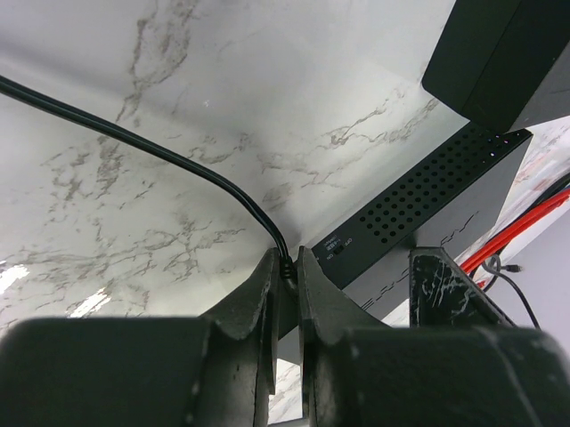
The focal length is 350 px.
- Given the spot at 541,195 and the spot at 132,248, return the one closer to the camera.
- The spot at 132,248.
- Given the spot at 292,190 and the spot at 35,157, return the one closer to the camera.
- The spot at 35,157.
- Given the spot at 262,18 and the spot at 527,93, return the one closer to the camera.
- The spot at 262,18.
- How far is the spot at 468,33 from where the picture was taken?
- Around 10.8 cm.
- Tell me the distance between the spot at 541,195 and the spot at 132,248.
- Around 41.4 cm.
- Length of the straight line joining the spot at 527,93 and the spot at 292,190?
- Around 7.8 cm.
